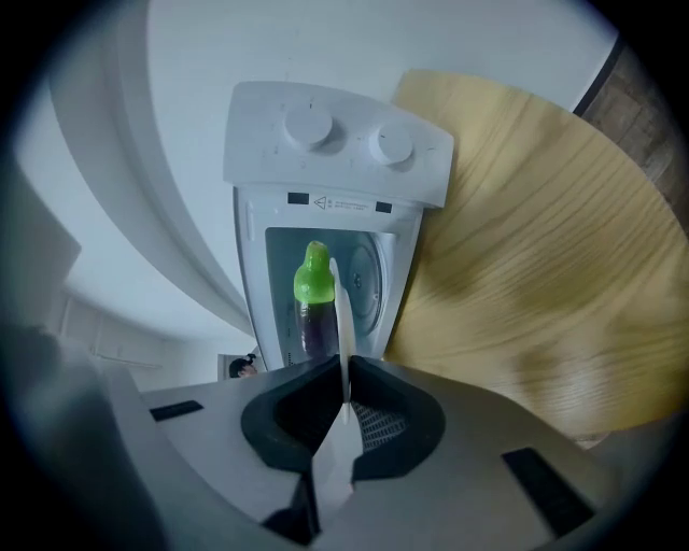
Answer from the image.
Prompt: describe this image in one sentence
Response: A wrist or gripper camera view of a gripper reaching into an open white microwave on a wooden surface, with a purple eggplant with a bright green top at its fingers.

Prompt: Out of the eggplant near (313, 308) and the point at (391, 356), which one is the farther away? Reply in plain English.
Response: As for the eggplant near (313, 308) and the point at (391, 356), the farther away is the point at (391, 356).

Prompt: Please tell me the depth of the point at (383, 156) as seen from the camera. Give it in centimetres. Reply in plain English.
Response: Relative to the camera, the point at (383, 156) sits at a depth of 13.2 cm.

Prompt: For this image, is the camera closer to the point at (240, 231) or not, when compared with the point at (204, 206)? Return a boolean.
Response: True

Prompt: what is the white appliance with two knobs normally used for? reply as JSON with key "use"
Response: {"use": "heating or cooking food"}

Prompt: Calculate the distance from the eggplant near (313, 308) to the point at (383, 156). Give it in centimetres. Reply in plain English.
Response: The direct distance between the eggplant near (313, 308) and the point at (383, 156) works out to 14.8 cm.

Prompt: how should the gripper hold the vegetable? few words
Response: Gently, around the middle of its body.

